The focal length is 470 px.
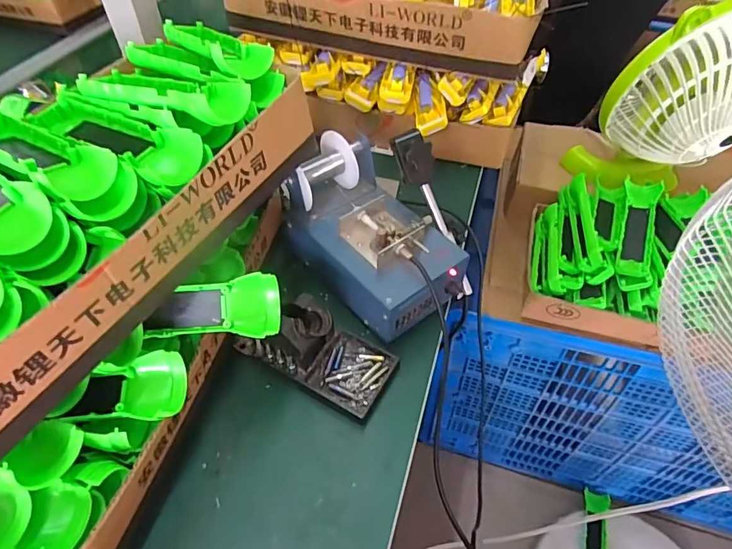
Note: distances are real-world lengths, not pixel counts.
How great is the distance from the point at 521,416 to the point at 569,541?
0.994ft

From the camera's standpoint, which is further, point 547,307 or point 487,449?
point 487,449

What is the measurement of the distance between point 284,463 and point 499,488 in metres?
0.920

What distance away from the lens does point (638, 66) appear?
2.172ft

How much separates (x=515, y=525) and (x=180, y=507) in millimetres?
979

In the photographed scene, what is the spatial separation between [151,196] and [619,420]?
0.842 m

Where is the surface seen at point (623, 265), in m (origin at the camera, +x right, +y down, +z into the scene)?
(0.361, -0.012, 0.649)

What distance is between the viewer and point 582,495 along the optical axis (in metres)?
1.037

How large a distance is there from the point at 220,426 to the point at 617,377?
2.073 feet

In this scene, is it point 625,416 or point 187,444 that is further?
point 625,416

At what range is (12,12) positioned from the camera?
97.4cm

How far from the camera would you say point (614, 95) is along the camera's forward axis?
699 millimetres

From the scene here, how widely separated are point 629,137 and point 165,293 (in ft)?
2.310

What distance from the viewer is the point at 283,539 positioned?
38.3 centimetres

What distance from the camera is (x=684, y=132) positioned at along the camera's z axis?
662 mm

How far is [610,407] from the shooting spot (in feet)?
2.656

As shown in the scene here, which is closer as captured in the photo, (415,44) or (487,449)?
(415,44)

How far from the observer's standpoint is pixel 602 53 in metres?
1.348

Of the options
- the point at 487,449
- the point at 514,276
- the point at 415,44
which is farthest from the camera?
the point at 487,449

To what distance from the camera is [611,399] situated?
2.602 ft

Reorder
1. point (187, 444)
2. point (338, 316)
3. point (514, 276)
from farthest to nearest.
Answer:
point (514, 276)
point (338, 316)
point (187, 444)

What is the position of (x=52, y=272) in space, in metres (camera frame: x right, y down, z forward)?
(-0.210, -0.002, 0.313)

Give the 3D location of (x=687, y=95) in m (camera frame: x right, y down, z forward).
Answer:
(0.437, -0.243, 0.630)
